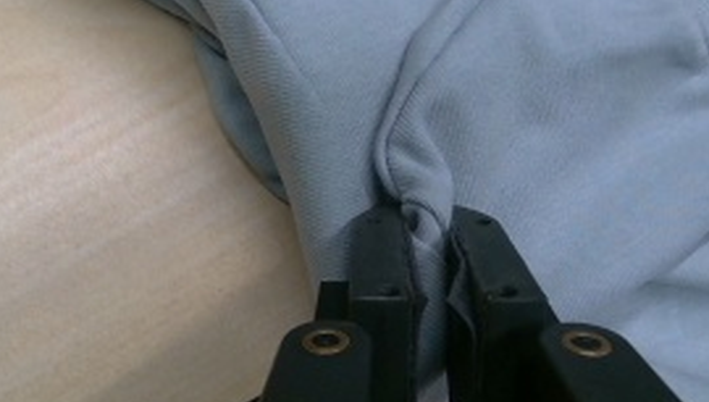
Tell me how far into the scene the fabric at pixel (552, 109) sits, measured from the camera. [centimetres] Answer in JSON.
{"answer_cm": 12.0}
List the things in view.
Grey-blue fabric, black gripper fingers, light wooden surface
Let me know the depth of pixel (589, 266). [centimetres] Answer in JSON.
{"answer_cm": 10.7}
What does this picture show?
A black two-fingered gripper is pinching a fold of grey-blue fabric that lies on a pale wooden surface.
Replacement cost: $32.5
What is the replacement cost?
The replacement cost is $32.5.
